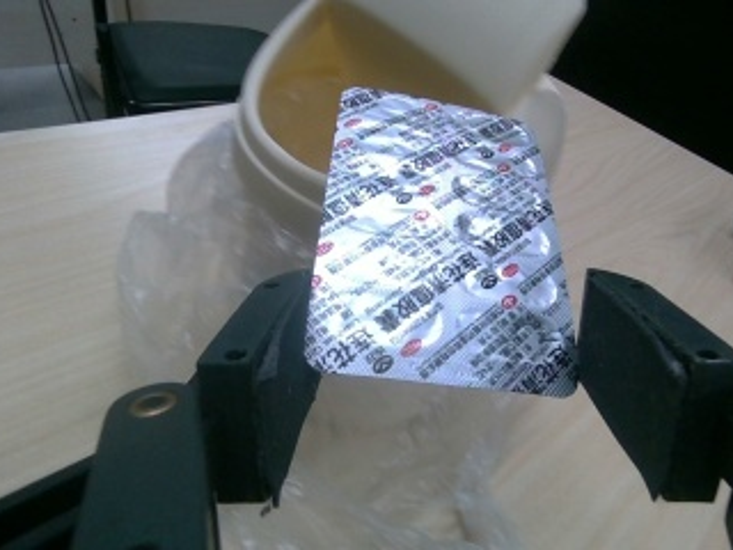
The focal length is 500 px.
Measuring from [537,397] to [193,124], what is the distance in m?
0.361

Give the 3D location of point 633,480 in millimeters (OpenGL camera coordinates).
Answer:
(143, -110, -256)

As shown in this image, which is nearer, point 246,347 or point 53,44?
point 246,347

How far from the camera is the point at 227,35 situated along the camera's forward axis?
1193 millimetres

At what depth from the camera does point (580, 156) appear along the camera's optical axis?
53.9 centimetres

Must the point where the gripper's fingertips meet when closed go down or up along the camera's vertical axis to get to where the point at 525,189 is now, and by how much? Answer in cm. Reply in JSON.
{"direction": "up", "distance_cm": 2.7}

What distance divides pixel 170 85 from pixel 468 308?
102.9 centimetres

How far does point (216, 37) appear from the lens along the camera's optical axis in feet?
3.828

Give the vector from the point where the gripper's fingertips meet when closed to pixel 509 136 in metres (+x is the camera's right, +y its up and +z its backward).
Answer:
(0.020, 0.043, -0.017)

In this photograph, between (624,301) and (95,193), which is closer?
(624,301)

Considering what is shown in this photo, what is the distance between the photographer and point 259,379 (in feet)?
0.226

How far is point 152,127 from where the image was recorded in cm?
43.0

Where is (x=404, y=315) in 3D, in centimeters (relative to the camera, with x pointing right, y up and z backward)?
(0.7, -0.7, -9.1)

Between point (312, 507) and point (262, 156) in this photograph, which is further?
point (312, 507)

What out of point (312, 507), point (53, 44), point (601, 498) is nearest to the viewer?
point (312, 507)

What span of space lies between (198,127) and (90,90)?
3.841ft

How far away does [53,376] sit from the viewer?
9.82 inches

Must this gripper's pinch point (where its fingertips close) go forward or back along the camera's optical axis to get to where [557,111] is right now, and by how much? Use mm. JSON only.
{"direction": "forward", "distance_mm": 63}

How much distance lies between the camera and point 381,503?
0.742ft

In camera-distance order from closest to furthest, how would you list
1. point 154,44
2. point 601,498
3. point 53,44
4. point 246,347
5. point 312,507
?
point 246,347 < point 312,507 < point 601,498 < point 154,44 < point 53,44

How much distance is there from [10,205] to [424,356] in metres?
0.347

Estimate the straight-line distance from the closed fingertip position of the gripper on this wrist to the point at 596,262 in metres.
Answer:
0.332

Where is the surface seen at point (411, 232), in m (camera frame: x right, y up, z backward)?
(0.009, 0.009, -0.101)

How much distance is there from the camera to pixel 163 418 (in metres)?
0.063

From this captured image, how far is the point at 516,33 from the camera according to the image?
0.147 metres

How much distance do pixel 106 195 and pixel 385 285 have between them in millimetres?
324

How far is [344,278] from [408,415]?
0.180 meters
